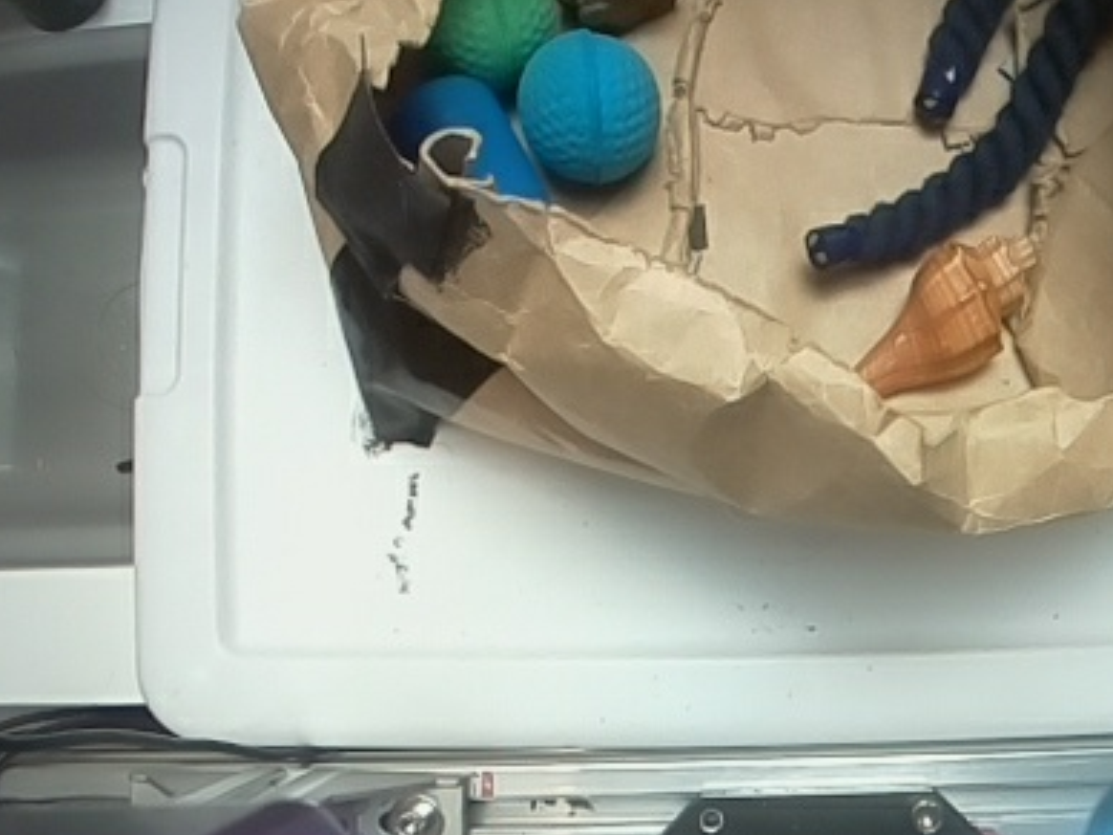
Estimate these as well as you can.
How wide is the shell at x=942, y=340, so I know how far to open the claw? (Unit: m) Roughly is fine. I'd estimate 0.03 metres.
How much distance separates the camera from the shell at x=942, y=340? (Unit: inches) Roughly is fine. 10 inches, roughly.
